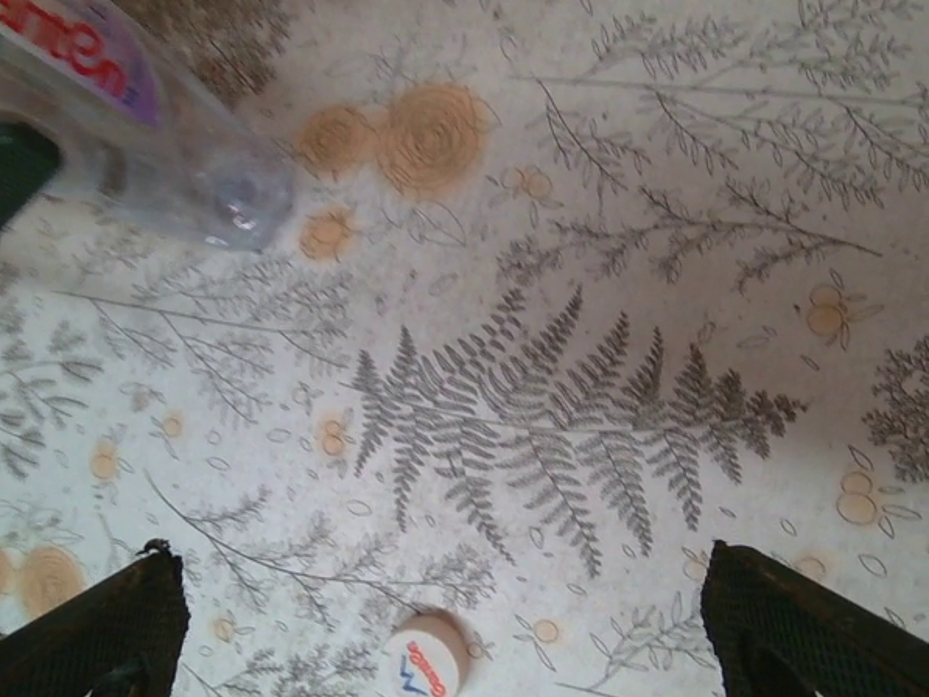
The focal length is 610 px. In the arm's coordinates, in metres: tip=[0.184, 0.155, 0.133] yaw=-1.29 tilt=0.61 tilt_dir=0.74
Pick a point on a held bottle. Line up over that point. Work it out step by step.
Held bottle: at (137, 126)
Going straight down, the gripper lands at: (549, 491)
Gap right in the image ≈ -0.098 m
Gap up in the image ≈ 0.108 m
Image right, in the arm's axes = (cos(yaw), sin(yaw)) = (cos(-1.29), sin(-1.29)) = (0.277, -0.961)
Image up, in the arm's axes = (-sin(yaw), cos(yaw)) = (0.961, 0.277)
Move = gap right * image right + gap up * image up = -0.098 * (0.277, -0.961) + 0.108 * (0.961, 0.277) = (0.077, 0.124) m
Target = tip + move = (0.184, 0.155) + (0.077, 0.124) = (0.261, 0.279) m
Distance to move = sqrt(0.077^2 + 0.124^2) = 0.146 m
Lined up already (within 0.02 m)? 0.146 >= 0.02, so no
